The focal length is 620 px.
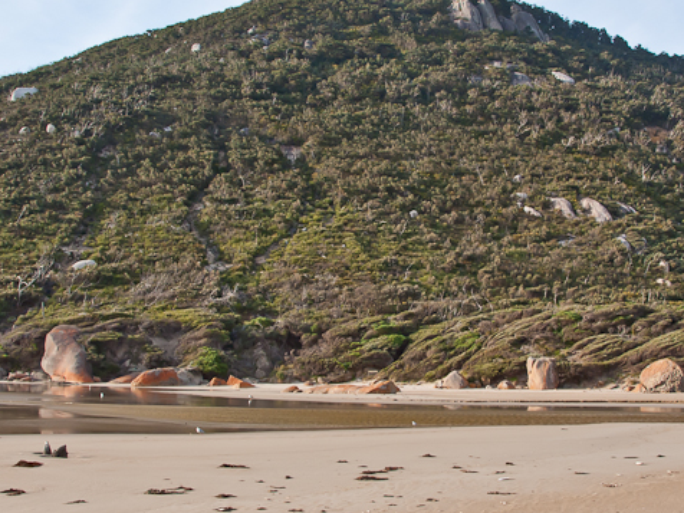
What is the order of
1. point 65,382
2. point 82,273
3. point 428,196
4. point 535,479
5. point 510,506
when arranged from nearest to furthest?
point 510,506 < point 535,479 < point 65,382 < point 82,273 < point 428,196

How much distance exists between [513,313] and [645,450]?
3073cm

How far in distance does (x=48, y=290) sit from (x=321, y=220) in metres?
26.4

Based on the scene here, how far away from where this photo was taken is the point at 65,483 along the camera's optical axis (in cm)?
885

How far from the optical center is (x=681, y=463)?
10348mm

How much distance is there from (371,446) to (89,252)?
54.6 metres

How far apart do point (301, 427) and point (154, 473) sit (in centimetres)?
815

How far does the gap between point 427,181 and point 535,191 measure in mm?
12660

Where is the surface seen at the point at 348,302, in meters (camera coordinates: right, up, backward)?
(0.64, -3.72, -49.99)

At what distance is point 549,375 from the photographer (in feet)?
109

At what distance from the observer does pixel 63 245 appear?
6295 cm

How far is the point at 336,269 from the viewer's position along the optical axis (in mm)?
55542

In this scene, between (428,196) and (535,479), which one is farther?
(428,196)

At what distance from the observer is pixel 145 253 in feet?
201

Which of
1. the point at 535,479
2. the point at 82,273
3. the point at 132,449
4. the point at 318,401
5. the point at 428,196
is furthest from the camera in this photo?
the point at 428,196

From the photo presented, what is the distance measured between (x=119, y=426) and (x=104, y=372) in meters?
29.4

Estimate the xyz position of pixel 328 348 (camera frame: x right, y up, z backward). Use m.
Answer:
(-0.85, -6.49, -43.84)

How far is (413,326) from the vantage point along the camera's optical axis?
44.7 metres

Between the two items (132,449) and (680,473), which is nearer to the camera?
(680,473)

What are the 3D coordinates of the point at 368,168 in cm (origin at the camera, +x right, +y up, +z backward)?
(340, 1060, -7513)

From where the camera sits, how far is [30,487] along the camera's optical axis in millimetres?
8529

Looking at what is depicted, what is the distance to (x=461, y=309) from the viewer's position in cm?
4696

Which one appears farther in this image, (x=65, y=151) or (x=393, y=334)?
(x=65, y=151)
